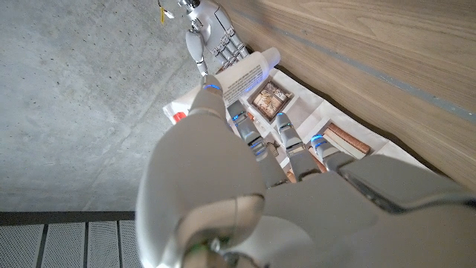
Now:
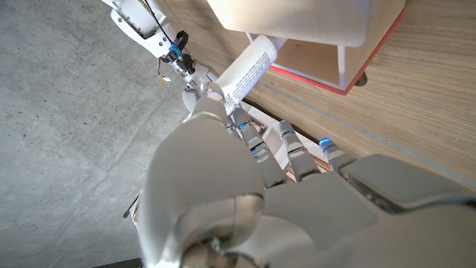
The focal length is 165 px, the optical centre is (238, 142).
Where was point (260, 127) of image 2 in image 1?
[285, 95]
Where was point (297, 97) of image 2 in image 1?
[337, 51]
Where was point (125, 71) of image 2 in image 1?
[146, 23]
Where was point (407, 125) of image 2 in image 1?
out of view
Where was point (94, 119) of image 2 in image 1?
[118, 74]
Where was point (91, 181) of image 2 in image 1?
[118, 135]
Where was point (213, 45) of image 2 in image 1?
out of view
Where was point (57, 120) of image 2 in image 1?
[85, 71]
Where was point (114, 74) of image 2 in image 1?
[136, 26]
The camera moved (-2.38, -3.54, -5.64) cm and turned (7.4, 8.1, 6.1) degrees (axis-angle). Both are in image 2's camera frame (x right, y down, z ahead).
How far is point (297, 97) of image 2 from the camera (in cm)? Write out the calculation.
In image 1: (337, 51)
Lens distortion: small, but non-square pixels can throw off triangulation
Estimated depth ≈ 45.5 cm
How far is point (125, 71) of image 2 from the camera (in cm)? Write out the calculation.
In image 1: (146, 23)
Lens distortion: small, but non-square pixels can throw off triangulation
Estimated depth ≈ 78.6 cm
